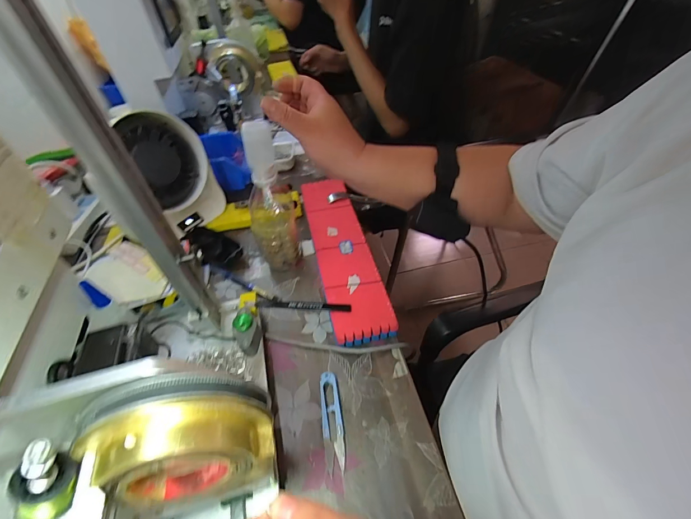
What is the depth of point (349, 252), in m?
0.53
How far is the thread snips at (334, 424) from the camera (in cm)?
37.3
